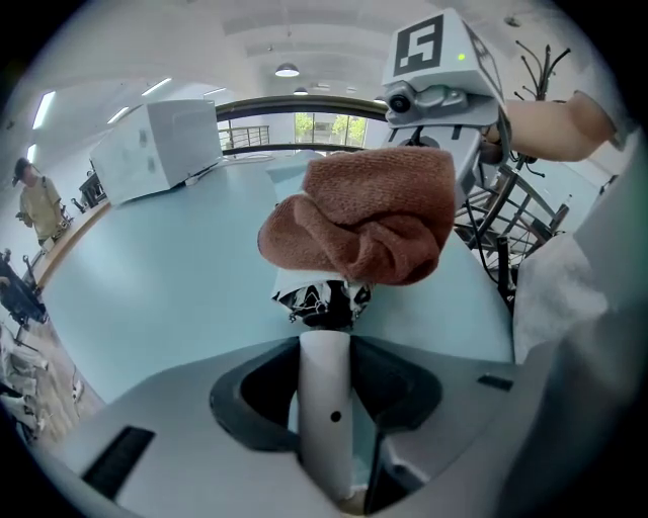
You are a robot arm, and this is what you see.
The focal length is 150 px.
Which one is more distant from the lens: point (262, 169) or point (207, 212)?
Point (262, 169)

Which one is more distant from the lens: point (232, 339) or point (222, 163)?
Point (222, 163)

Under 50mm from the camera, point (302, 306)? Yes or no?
No

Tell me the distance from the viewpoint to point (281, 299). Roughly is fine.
~97mm

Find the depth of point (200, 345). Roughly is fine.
~96mm

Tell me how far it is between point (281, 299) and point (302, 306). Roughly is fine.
~14mm

